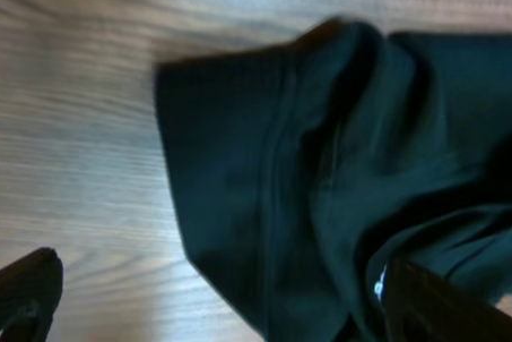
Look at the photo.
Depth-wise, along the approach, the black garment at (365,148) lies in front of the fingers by 0.10m.
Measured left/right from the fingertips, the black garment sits 0.08m to the right.
